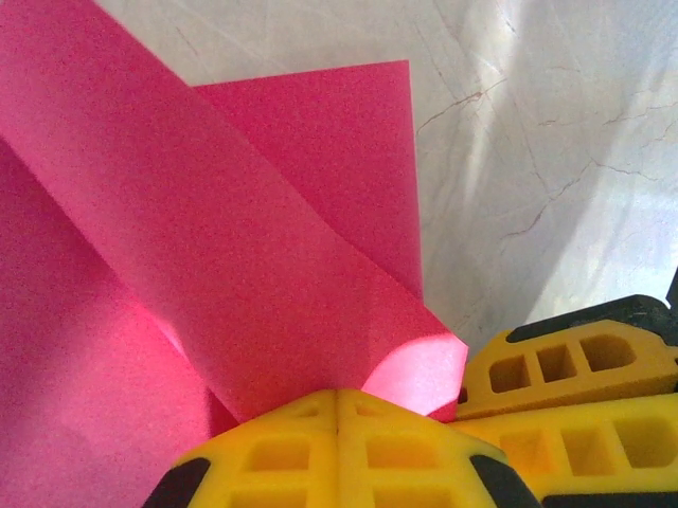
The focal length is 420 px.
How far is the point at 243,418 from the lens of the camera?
0.248 ft

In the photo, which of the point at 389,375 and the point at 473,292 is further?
the point at 473,292

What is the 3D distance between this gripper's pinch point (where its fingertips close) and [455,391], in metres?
0.031

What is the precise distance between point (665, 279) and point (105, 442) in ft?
1.061

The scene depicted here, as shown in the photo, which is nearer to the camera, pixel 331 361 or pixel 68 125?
pixel 68 125

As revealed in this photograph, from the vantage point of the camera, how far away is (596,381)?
9.6 centimetres

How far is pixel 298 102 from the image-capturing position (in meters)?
0.075

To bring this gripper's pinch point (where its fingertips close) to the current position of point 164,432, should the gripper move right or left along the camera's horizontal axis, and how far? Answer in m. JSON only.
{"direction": "left", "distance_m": 0.029}

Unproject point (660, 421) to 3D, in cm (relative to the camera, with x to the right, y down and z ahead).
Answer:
(6.6, 3.4, 8.3)

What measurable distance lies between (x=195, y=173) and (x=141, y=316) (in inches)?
0.92

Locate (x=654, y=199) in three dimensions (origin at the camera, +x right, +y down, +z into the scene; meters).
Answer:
(0.174, -0.030, 0.223)

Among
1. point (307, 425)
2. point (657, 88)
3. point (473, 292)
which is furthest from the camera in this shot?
point (657, 88)

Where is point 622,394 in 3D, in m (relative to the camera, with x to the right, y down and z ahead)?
(0.066, 0.032, 0.094)

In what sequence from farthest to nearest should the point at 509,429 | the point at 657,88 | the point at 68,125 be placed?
the point at 657,88 > the point at 509,429 > the point at 68,125

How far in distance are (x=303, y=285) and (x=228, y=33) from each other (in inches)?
1.76

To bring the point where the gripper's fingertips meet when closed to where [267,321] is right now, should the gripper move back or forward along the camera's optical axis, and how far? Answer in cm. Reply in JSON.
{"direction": "back", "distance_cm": 1.7}

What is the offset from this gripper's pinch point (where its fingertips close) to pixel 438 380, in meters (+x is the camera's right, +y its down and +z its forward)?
(0.025, -0.005, 0.008)

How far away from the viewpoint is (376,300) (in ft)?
0.305

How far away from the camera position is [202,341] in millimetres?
68

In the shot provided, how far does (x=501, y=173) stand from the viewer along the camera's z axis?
0.123 meters

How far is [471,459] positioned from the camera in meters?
0.062

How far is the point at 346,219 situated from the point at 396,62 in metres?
0.036

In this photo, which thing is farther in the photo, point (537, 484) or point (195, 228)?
point (537, 484)

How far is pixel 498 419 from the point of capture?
0.100 meters

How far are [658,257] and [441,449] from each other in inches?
10.13

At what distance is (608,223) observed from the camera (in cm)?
18.6
